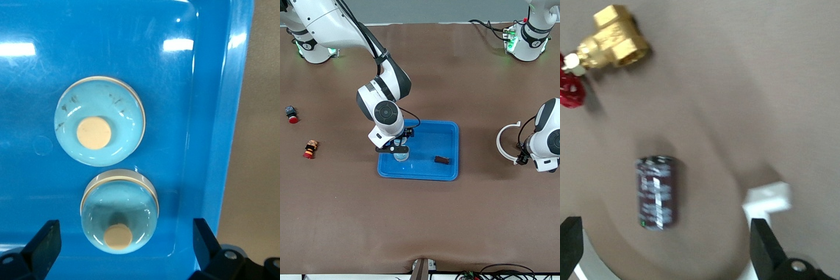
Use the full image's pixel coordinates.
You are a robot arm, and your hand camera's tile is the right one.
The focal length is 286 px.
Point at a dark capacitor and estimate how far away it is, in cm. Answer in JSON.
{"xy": [657, 191], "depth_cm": 19.4}
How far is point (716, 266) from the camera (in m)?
0.22
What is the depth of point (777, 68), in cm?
18.0
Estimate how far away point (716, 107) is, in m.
0.20
